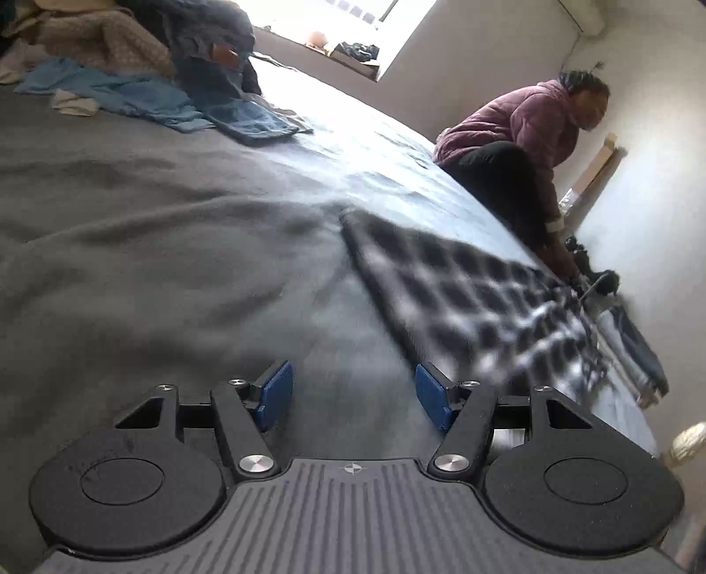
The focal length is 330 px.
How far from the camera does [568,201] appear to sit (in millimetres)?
1761

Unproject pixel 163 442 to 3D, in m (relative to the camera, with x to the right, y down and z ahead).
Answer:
(-0.044, 0.035, 0.062)

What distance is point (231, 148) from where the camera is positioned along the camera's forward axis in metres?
0.33

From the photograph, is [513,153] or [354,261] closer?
[354,261]

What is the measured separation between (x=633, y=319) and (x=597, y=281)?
12.80 inches

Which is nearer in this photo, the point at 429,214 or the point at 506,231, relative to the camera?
the point at 429,214

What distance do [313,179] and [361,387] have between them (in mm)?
265

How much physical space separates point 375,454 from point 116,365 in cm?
12.7

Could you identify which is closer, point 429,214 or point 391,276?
point 391,276

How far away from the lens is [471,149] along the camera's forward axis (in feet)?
3.02

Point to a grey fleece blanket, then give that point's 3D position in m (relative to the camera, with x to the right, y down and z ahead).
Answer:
(155, 247), at (-0.118, -0.026, 0.170)

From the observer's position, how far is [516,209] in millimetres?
880

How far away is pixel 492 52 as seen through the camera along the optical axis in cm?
177.3

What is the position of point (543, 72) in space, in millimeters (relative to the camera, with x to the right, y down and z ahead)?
(1507, -1744, 1893)

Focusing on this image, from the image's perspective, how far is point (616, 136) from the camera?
4.884 feet

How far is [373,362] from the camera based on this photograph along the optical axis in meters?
0.20

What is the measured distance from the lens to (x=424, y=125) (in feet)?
6.91

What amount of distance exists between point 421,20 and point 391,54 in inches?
13.62
